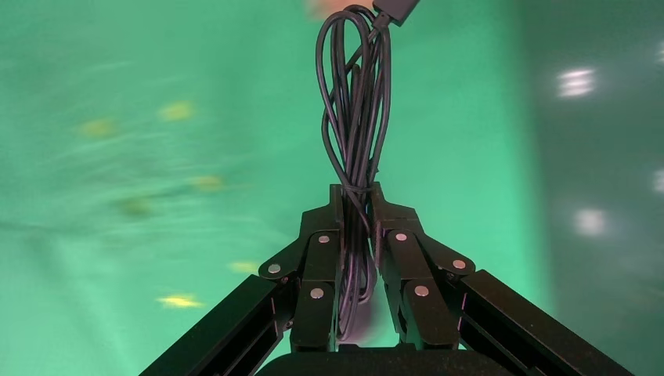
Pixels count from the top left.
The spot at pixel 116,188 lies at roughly 0.249 m from the camera.
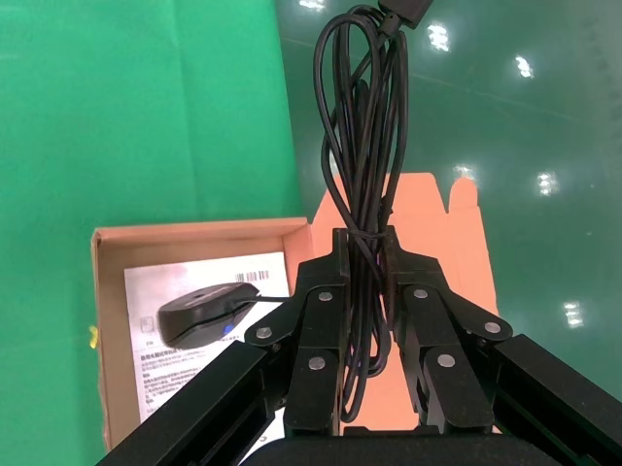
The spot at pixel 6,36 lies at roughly 0.355 m from the camera.
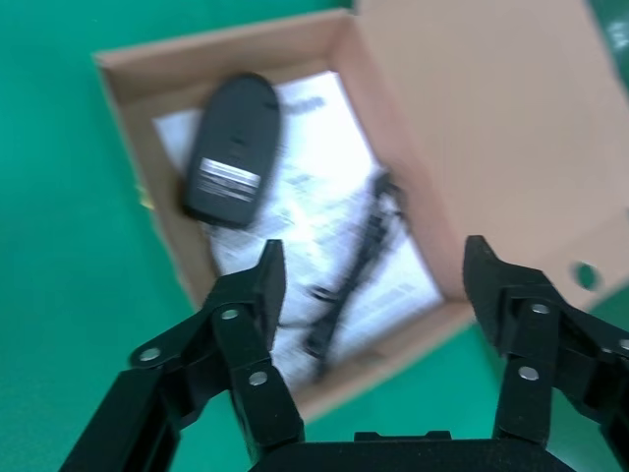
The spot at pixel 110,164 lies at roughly 0.298 m from the camera.
